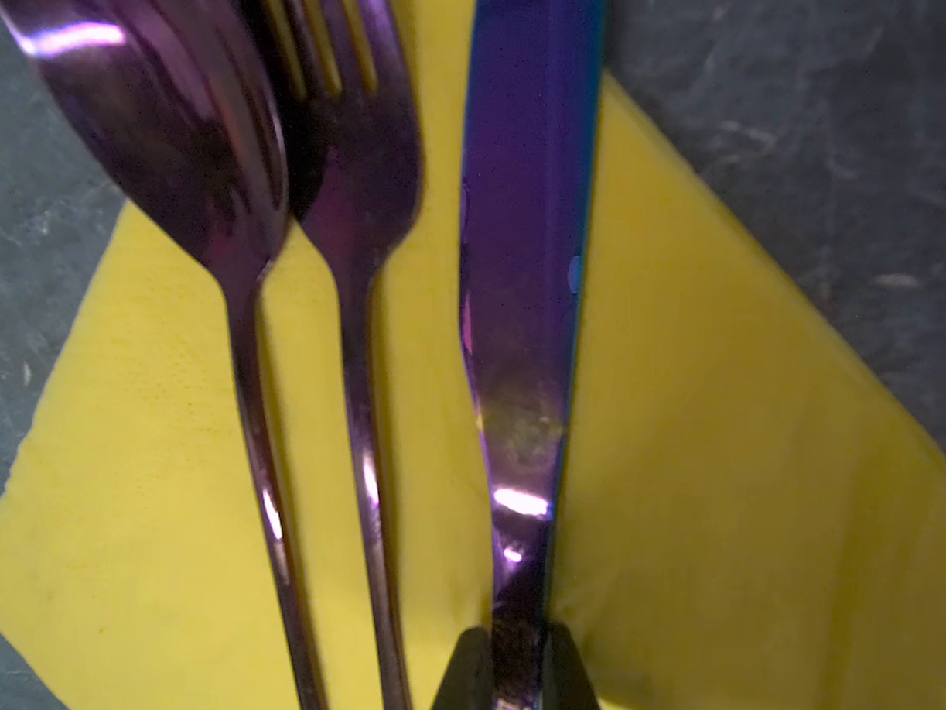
### If a strip of tape covers one side edge of the picture far enough to hide the knife at x=524, y=245 but not the fork at x=352, y=165, which edge is it on: left or right?
right

### Shove the fork at x=352, y=165 toward the knife at x=524, y=245: does it go right or left in this picture?
right

